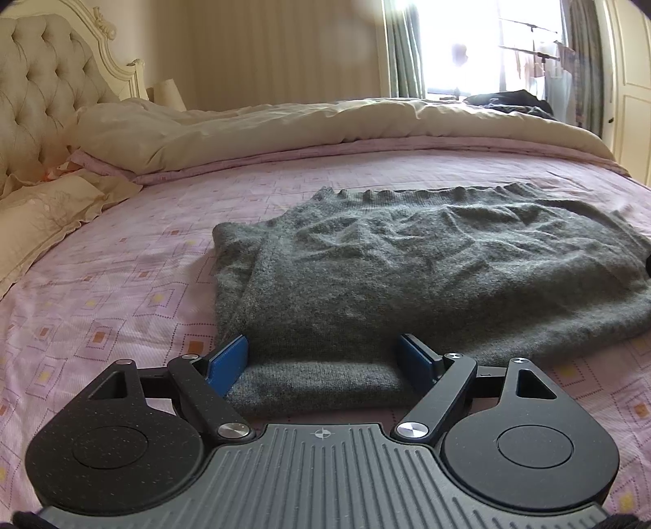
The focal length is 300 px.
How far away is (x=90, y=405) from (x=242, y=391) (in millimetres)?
70

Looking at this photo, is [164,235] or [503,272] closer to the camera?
[503,272]

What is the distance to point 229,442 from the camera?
5.8cm

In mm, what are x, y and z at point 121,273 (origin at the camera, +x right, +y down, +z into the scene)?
(-185, 2, 236)

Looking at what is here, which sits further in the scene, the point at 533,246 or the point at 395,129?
the point at 395,129

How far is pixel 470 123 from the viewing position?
584mm

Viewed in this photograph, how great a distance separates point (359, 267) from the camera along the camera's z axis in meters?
0.181

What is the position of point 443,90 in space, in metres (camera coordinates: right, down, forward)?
(0.996, -1.483, 2.016)

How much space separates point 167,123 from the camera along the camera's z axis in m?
0.701

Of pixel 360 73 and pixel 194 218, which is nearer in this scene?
pixel 194 218

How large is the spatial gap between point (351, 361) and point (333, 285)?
1.88 inches

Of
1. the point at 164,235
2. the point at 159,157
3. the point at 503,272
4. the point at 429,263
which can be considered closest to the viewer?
the point at 503,272

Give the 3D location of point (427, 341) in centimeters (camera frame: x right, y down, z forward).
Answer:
(5.2, 3.4, 14.0)

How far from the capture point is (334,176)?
1.429 feet

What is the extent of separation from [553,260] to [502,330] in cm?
7.7

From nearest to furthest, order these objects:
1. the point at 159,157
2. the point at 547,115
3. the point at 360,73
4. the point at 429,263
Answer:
1. the point at 429,263
2. the point at 159,157
3. the point at 547,115
4. the point at 360,73

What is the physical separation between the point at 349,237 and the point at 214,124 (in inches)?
22.59

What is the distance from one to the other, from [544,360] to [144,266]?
0.987ft

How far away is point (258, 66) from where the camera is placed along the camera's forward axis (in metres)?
1.760

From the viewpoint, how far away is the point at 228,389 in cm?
10.7

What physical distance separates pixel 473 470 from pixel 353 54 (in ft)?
7.007

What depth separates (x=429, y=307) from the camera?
0.146 metres

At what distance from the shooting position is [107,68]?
83.8 centimetres
